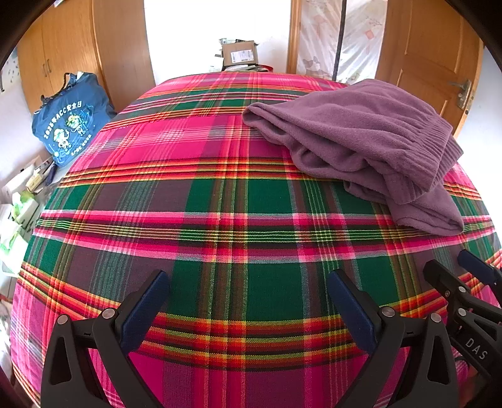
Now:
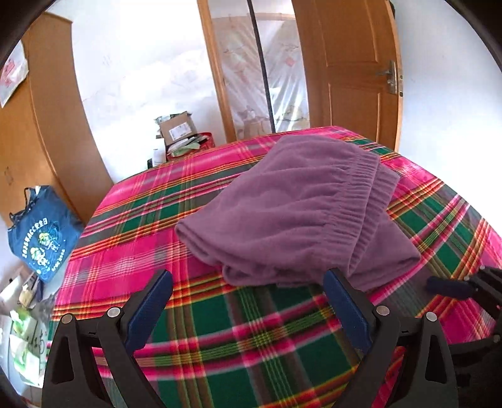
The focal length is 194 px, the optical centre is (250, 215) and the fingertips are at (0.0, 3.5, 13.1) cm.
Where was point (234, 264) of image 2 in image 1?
[317, 147]
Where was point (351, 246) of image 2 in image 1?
[437, 163]
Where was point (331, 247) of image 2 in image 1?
[421, 157]
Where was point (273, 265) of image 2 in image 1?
[364, 154]
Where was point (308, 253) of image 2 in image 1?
[401, 152]
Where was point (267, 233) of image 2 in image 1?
[361, 127]
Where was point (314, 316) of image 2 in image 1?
[375, 232]
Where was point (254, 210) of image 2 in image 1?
[347, 109]
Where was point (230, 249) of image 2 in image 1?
[320, 128]
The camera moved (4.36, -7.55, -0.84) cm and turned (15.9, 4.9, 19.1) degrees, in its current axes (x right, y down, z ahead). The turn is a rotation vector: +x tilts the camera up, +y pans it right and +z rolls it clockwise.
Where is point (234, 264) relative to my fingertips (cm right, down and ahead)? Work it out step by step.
Same point in image 1: (317, 147)
Lens distortion: too large to triangulate
Depth by eye: about 18.7 cm
Right of the camera = (x - centre x) * depth / focal length = (234 - 250) * 18.7 / 194 = -1.5 cm
Down from the camera = (y - centre y) * depth / focal length = (264 - 215) * 18.7 / 194 = 4.7 cm
From the fingertips = (right, down, depth) - fingertips = (-1.5, 4.7, 18.7) - (0.0, 3.5, 13.1) = (-1.5, 1.2, 5.6) cm
If I closed now, would that point be between the fingertips? no
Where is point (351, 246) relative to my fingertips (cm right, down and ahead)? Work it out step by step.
Same point in image 1: (437, 163)
Lens distortion: too large to triangulate
Depth by eye: about 14.1 cm
Right of the camera: about 8.2 cm
Down from the camera: about 2.5 cm
From the fingertips = (right, down, depth) - fingertips = (8.2, 2.5, 14.1) - (0.0, 3.5, 13.1) = (8.2, -1.0, 1.0) cm
If I closed now, would that point be between the fingertips? no
